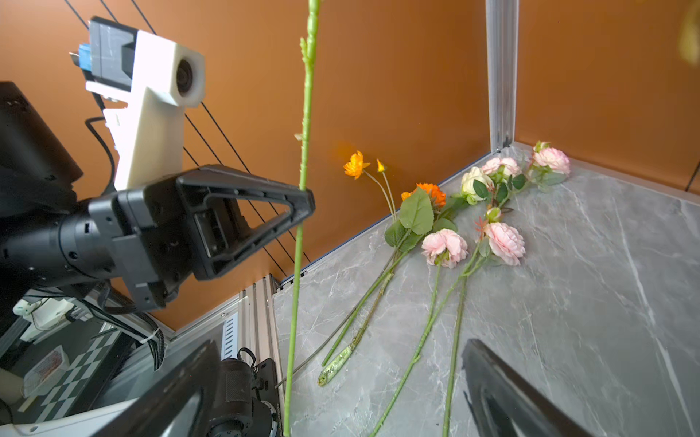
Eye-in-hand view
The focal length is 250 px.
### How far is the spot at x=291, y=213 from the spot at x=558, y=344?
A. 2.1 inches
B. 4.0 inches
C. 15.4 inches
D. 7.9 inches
C

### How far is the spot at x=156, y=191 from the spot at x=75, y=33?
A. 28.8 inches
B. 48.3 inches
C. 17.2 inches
C

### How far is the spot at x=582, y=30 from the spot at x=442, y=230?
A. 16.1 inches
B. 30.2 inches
A

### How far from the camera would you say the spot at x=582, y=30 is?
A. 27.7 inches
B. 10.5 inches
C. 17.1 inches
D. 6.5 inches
C

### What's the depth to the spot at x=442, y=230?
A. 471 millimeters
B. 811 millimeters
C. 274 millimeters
A

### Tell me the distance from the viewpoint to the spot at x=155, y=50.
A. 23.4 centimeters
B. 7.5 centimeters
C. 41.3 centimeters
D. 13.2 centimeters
D

